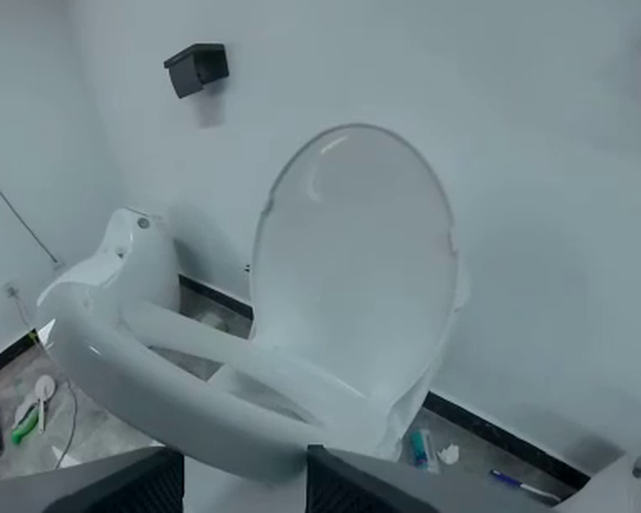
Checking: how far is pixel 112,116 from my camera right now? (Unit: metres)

1.014 metres

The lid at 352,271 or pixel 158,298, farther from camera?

pixel 158,298

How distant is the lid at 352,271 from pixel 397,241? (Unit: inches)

3.2 inches

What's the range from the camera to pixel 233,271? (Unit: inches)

43.0 inches

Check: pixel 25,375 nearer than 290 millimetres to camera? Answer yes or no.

no

